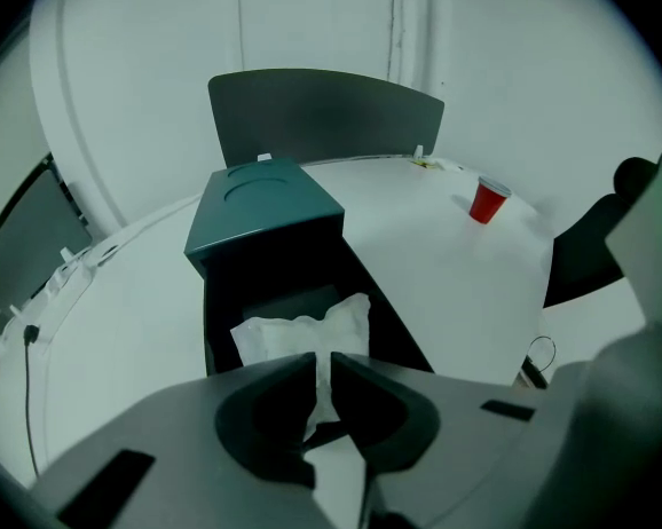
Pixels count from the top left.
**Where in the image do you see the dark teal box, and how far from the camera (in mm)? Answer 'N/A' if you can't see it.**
x=262, y=212, 157 millimetres

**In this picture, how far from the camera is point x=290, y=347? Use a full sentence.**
In this image, the depth of point x=290, y=347 is roughly 119 millimetres.

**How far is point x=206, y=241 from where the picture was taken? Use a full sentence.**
In this image, the depth of point x=206, y=241 is roughly 128 millimetres.

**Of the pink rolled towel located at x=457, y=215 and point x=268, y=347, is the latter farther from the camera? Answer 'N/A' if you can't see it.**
N/A

